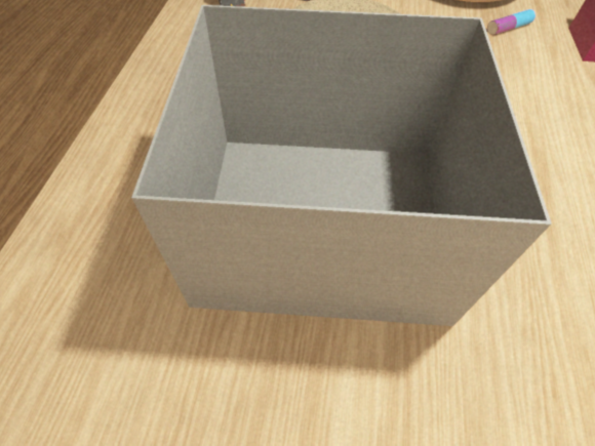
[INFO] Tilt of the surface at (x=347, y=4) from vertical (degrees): 58 deg
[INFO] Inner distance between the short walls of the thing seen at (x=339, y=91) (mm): 207 millimeters
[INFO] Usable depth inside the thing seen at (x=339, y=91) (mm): 149 millimeters
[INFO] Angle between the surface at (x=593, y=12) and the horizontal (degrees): 90 deg
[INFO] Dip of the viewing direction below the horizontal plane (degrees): 58 deg
